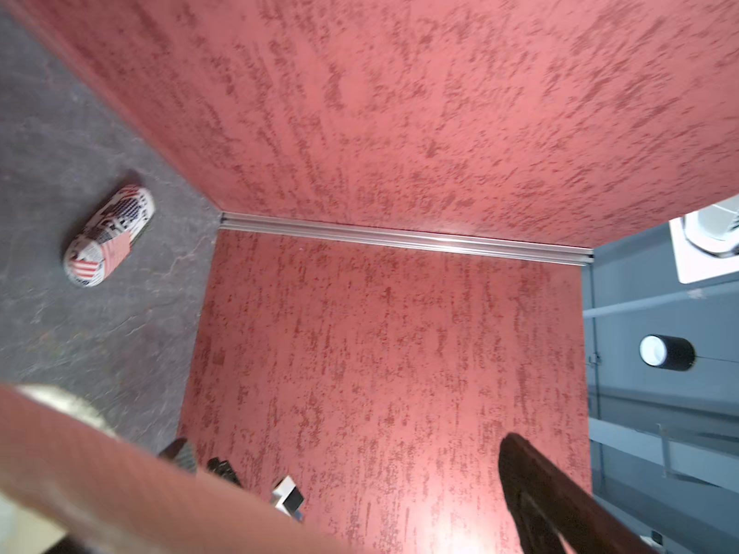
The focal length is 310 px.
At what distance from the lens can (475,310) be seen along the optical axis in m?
0.808

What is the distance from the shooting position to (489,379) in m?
0.775

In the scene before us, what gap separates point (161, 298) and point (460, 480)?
736mm

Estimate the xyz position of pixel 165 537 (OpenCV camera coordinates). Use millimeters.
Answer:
(-53, 63, 77)

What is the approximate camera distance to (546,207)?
61.5 cm

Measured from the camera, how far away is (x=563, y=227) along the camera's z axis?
699 millimetres

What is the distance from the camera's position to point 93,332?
0.416m

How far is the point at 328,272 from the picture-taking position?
0.816m

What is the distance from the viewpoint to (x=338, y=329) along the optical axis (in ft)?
2.583

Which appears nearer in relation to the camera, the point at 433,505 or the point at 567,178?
the point at 567,178

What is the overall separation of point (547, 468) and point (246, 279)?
81.5 centimetres

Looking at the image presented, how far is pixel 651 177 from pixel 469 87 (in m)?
0.333

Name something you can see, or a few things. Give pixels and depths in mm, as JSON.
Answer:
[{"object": "flag-print case", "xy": [110, 237], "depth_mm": 385}]

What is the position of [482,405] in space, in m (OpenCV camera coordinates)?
(0.263, 0.285, 0.762)

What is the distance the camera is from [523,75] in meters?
0.338

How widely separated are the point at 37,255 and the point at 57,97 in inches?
6.87

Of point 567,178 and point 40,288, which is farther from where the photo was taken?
point 567,178

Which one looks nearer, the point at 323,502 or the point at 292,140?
the point at 292,140
